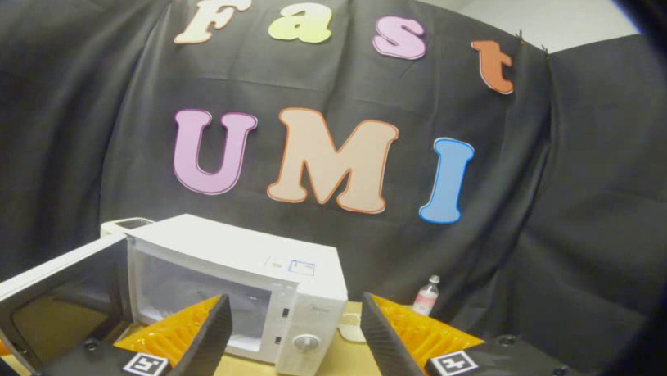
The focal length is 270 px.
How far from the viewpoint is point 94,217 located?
0.666 meters

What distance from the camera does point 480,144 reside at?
2.621 feet

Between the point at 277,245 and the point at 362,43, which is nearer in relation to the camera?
the point at 277,245

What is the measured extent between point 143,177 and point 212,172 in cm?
27.5

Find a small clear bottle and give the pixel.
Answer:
(425,296)

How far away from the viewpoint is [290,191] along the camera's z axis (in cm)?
77.8

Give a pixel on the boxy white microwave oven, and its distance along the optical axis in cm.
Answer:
[264,281], 38.0 cm

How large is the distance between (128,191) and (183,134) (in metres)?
0.326

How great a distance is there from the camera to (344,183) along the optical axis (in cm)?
78.7

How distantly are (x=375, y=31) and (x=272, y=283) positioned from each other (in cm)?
92.5

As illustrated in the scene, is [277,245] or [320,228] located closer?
[277,245]

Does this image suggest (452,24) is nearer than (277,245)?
No

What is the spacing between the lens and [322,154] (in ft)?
2.541

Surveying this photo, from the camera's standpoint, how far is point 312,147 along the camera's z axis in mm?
773

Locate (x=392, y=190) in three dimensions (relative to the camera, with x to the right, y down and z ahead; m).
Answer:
(0.183, 0.008, 0.794)

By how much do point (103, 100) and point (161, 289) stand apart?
0.800m

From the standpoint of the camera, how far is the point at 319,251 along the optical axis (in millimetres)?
581

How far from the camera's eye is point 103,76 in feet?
1.936

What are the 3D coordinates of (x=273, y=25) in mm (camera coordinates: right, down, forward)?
(-191, -664, 755)
